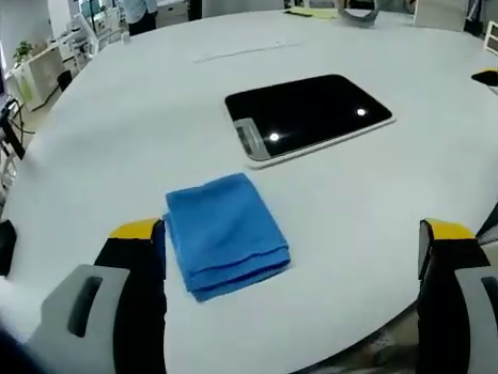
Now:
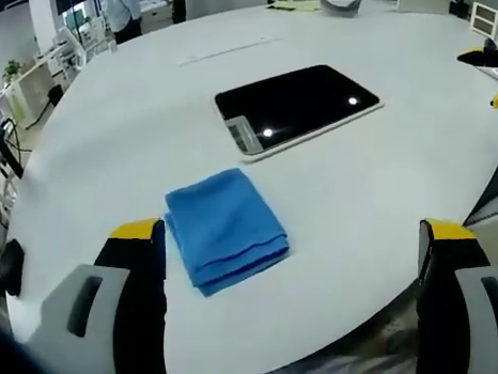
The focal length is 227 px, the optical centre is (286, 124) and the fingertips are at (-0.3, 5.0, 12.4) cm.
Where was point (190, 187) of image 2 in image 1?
[193, 189]
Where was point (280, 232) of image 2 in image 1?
[282, 243]
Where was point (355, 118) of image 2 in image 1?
[366, 131]
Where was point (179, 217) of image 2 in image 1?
[178, 218]
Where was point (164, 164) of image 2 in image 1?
[168, 161]
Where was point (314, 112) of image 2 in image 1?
[324, 121]
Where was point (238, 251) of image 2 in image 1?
[237, 260]
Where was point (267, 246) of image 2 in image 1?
[267, 257]
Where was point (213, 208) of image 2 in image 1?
[214, 212]
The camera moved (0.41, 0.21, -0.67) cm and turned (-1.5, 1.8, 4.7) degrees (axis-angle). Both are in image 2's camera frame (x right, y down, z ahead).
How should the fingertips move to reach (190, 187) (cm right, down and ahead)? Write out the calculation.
In image 1: (193, 189)
Lens distortion: too large to triangulate
Depth ≈ 20.7 cm
Right of the camera ≈ -9.6 cm
Down from the camera ≈ 6.3 cm
Offset = (right, down, depth) - fingertips = (-9.6, 6.3, 20.7) - (-0.3, 5.0, 12.4) = (-9.3, 1.3, 8.3) cm
Between the fingers? no
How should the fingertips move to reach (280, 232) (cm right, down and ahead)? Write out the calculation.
In image 1: (282, 243)
Lens distortion: too large to triangulate
Depth ≈ 17.5 cm
Right of the camera ≈ -0.5 cm
Down from the camera ≈ 9.1 cm
Offset = (right, down, depth) - fingertips = (-0.5, 9.1, 17.5) - (-0.3, 5.0, 12.4) = (-0.2, 4.1, 5.1) cm
Between the fingers? no
